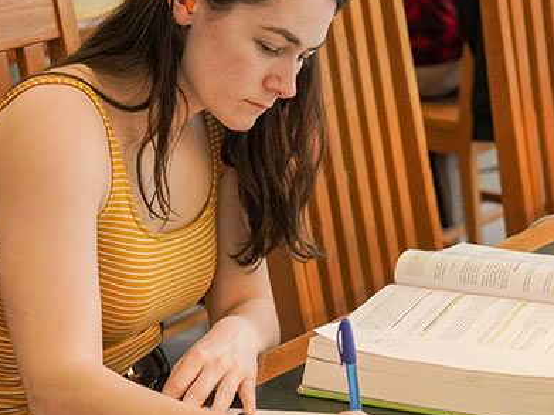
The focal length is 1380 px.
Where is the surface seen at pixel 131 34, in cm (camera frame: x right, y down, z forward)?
(-13, -16, 128)

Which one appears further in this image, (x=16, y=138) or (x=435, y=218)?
(x=435, y=218)

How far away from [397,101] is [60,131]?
613 millimetres

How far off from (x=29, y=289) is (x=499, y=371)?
385 mm

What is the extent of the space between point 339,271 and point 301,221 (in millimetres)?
179

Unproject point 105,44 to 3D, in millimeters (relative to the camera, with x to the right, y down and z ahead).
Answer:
(-157, -150, 1283)

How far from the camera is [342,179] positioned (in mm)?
1602

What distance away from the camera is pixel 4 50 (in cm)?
142

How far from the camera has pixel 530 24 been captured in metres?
1.83

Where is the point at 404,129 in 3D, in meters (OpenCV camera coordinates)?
(0.16, -0.10, 1.69)

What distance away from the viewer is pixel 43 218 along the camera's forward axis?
1140 mm

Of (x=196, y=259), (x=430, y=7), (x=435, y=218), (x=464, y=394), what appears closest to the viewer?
(x=464, y=394)

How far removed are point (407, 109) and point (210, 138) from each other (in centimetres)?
37

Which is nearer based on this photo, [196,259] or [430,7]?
[196,259]

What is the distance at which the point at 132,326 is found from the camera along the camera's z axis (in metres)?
1.34

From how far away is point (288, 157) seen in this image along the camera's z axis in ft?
4.53

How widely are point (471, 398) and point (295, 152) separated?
15.0 inches

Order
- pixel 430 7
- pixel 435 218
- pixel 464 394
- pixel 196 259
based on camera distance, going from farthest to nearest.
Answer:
pixel 430 7 > pixel 435 218 > pixel 196 259 > pixel 464 394

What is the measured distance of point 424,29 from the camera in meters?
2.84

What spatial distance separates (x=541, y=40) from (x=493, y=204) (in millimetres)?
1709

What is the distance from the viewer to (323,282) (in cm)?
160

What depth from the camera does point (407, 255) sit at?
4.40ft
